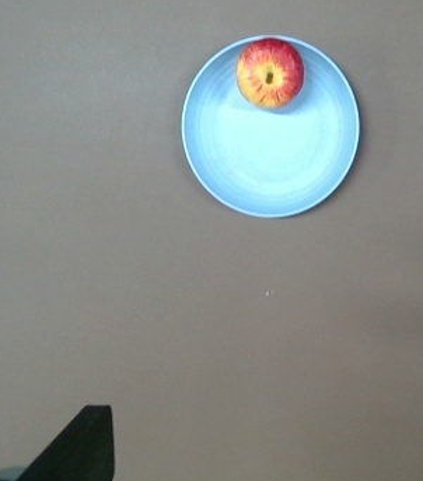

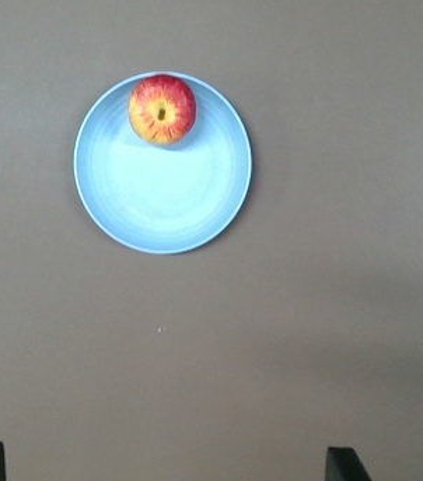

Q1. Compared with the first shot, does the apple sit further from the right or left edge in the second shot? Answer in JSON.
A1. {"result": "right"}

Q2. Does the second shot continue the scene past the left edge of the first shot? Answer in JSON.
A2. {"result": "no"}

